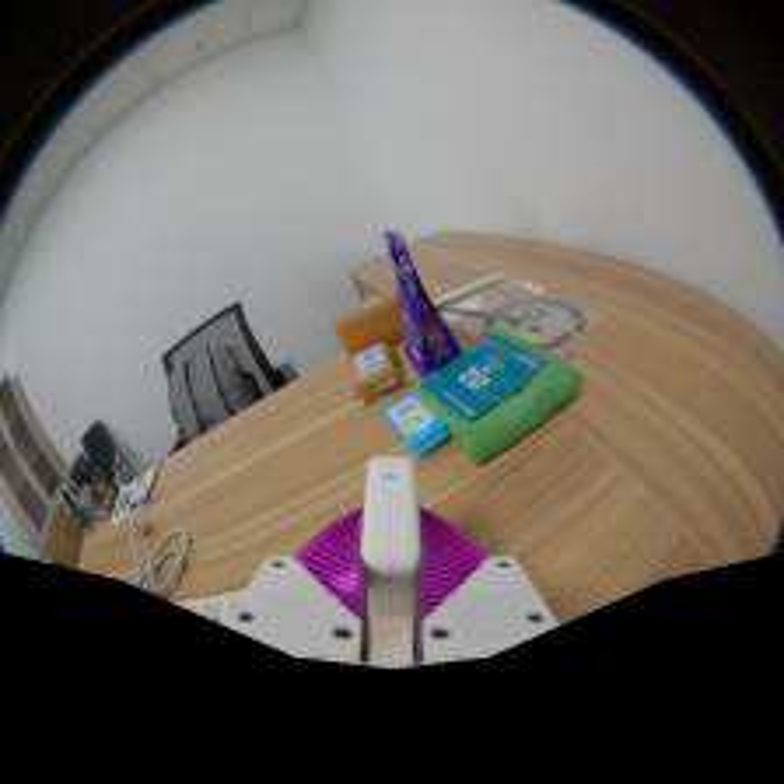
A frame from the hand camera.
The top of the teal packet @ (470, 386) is 3.2 centimeters above the tabletop.
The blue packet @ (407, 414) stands 2.2 centimeters high.
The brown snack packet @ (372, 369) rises 3.5 centimeters from the tabletop.
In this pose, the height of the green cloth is 2.7 centimeters.
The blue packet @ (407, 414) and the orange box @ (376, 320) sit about 20.5 centimeters from each other.
